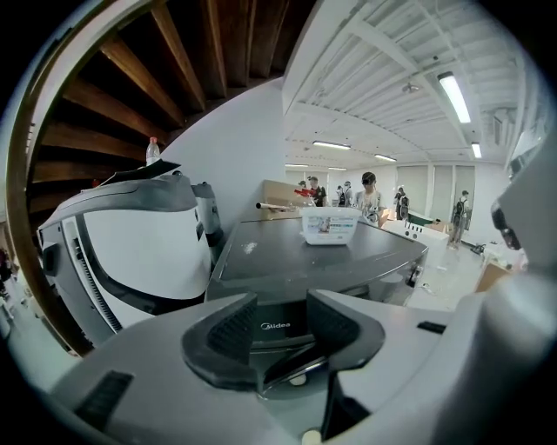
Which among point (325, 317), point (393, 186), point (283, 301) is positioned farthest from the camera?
point (393, 186)

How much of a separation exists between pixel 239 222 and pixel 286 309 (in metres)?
0.519

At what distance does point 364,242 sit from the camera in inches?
13.74

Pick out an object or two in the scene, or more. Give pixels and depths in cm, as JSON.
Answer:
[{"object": "detergent drawer", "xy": [280, 331], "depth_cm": 17.6}]

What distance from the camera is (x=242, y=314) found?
8.4 cm

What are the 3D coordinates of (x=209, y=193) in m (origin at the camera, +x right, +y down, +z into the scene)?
(-0.615, -0.260, 1.034)

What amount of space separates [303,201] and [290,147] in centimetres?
362.1

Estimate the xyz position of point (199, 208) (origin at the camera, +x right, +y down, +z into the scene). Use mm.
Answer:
(-608, -115, 890)

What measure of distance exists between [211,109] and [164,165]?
132.1 cm

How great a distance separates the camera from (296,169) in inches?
188.47

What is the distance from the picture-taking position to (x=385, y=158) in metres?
3.711

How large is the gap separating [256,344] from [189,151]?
1677 millimetres

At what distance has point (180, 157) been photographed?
1.131m

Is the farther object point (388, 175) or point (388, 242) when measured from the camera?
point (388, 175)

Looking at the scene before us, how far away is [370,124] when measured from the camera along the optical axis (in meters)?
2.127

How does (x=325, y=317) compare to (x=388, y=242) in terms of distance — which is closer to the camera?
(x=325, y=317)

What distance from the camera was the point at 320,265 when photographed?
253 mm

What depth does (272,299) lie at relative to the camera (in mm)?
173
